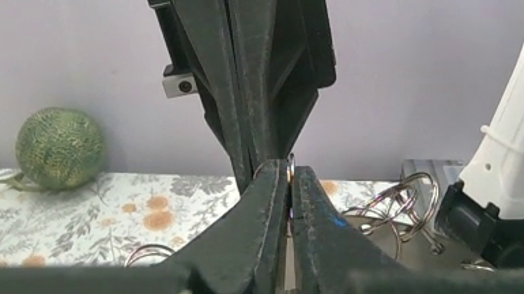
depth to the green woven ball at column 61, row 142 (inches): 28.6
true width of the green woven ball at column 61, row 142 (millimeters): 118
